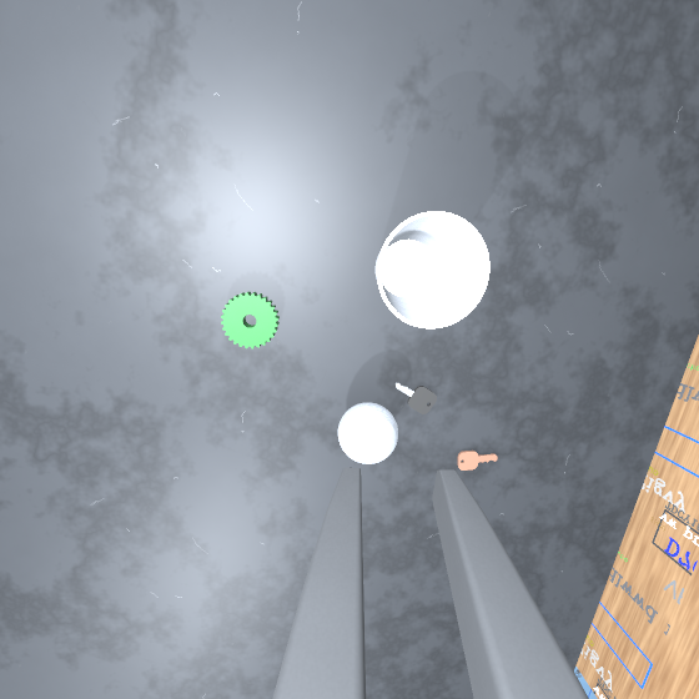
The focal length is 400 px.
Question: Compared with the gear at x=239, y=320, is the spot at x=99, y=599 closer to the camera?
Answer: no

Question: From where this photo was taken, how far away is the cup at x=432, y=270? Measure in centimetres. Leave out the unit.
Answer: 37.1

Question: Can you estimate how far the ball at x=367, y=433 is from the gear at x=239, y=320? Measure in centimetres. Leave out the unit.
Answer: 15.1

